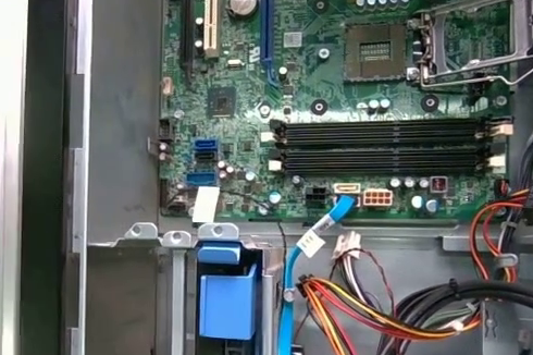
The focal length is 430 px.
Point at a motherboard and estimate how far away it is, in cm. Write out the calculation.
Pixel: (318, 86)
Edge pixels: (161, 96), (510, 96)
Size in pixels = 510 − 161 = 349 px
Actual size ≈ 24.4 cm
Distance from the camera = focal length × actual size ÷ size in pixels = 430 × 24.4 ÷ 349 = 30.1 cm
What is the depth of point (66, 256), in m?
0.181
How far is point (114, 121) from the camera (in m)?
0.264
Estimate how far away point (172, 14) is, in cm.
33.3
